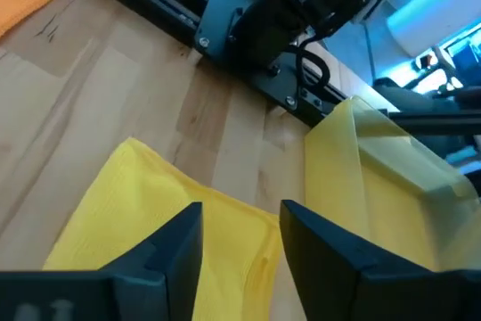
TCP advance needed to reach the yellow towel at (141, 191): 0.080 m
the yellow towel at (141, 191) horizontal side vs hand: left
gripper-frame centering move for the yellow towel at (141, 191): left 0.059 m / down 0.029 m
